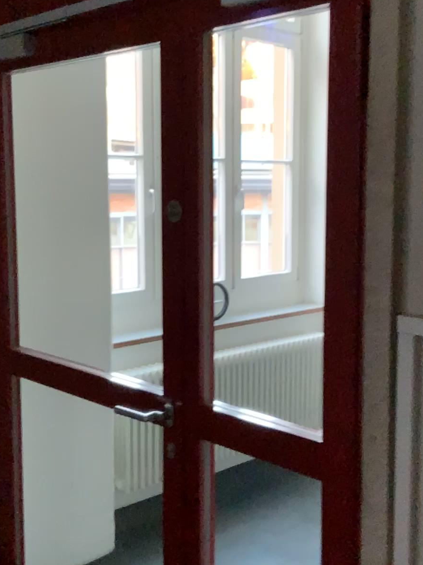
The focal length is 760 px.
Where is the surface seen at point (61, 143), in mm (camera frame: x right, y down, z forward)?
(-620, -573, 3140)

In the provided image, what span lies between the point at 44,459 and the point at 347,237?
6.77ft

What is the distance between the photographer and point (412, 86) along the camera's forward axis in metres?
1.40

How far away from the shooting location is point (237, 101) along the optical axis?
469cm

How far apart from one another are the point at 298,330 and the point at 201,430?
281 centimetres

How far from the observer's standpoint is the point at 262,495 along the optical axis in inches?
158

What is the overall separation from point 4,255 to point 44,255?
1.39 ft

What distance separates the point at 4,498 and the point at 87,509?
0.67 meters

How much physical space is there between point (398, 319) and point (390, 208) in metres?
0.21

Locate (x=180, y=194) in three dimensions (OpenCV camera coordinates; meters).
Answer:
(-0.08, -0.22, 1.92)

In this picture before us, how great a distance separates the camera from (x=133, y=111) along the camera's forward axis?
4210 millimetres

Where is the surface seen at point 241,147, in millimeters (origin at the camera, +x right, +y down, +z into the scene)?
(183, -839, 4704)

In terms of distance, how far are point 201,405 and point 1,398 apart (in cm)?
102

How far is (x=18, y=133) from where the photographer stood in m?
2.97

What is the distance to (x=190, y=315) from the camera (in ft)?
6.50

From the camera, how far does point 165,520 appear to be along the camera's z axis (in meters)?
2.12

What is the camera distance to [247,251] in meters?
4.87

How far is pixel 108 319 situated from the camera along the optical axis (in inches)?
141
